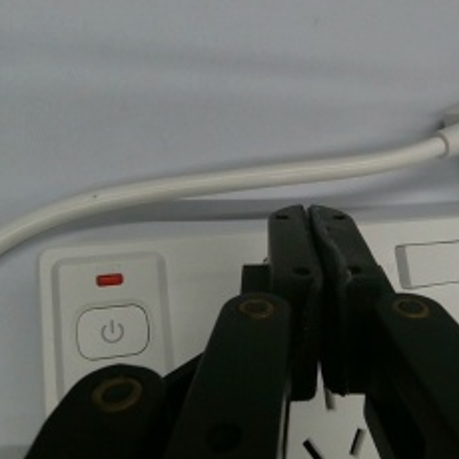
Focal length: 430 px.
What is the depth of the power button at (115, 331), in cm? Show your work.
Actual size ≈ 1.7 cm
Edges: (79, 335), (149, 328)
Apparent size = √((149 - 79)² + (335 - 328)²) = 70 px
Distance = focal length × actual size / apparent size = 430 × 1.7 / 70 = 10.4 cm
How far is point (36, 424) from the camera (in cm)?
13.0
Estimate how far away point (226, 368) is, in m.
0.060
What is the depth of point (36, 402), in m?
0.131
